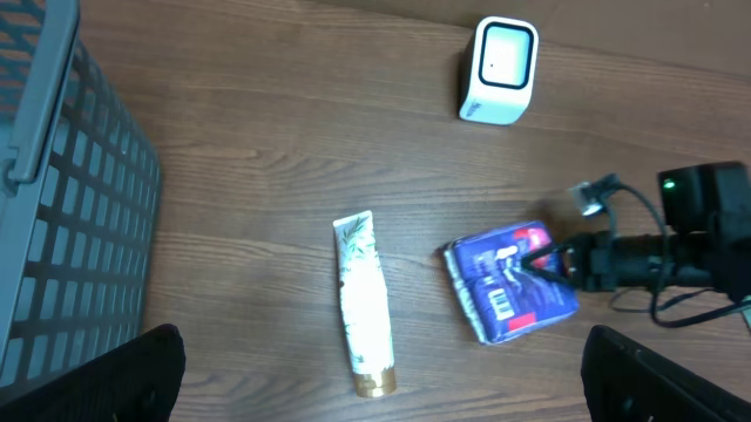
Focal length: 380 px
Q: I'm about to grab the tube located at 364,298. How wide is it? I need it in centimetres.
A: Around 5.3 centimetres across.
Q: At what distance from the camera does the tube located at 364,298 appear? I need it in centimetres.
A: Looks like 44.5 centimetres.
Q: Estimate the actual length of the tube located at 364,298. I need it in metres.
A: My estimate is 0.213 metres.
